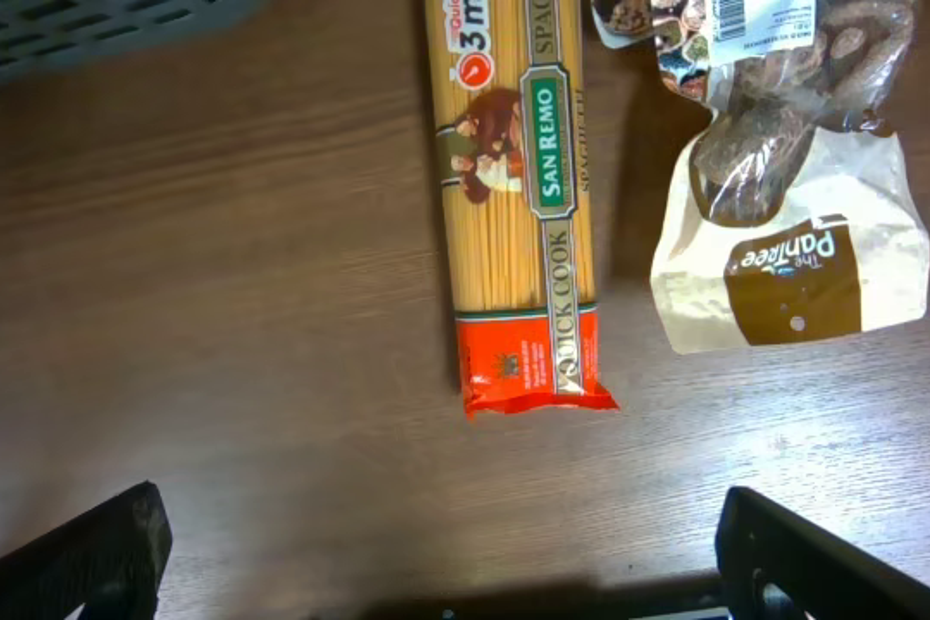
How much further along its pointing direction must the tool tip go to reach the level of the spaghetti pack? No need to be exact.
9 inches
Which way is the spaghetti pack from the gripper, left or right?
Right
